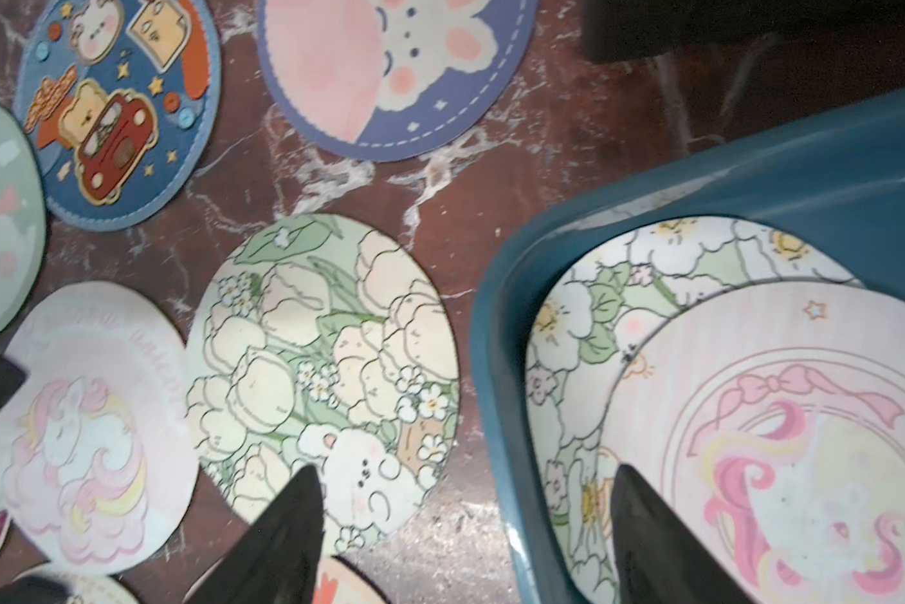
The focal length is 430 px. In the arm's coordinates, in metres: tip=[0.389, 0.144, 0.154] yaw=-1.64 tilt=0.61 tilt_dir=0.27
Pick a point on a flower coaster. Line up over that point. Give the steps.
Flower coaster: at (591, 302)
Where the gripper would land: (507, 404)
Offset right in the image ≈ 0.035 m
Offset up in the image ≈ 0.034 m
Image right, in the arm's axes = (cos(yaw), sin(yaw)) = (cos(-1.64), sin(-1.64)) = (-0.069, -0.998)
Image up, in the arm's axes = (-sin(yaw), cos(yaw)) = (0.998, -0.069)
Move = offset right · image right + offset up · image up = 0.035 · (-0.069, -0.998) + 0.034 · (0.998, -0.069) = (0.032, -0.037) m
New position = tip + move = (0.389, 0.144) + (0.032, -0.037) = (0.421, 0.107) m
Distance to move = √(0.032² + (-0.037)²) = 0.049 m
Lined up before moving (within 0.02 m)? 0.049 ≥ 0.02, so no
